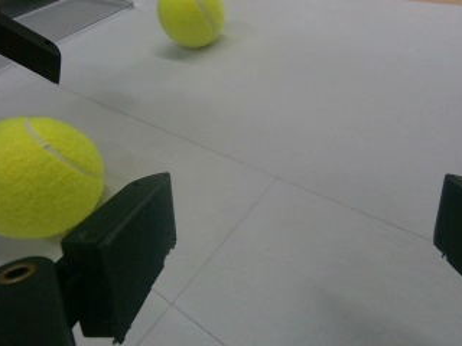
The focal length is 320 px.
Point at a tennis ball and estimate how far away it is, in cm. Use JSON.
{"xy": [36, 166], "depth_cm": 15.1}
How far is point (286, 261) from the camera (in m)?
0.158
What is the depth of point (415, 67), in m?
0.267
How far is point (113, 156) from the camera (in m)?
0.230
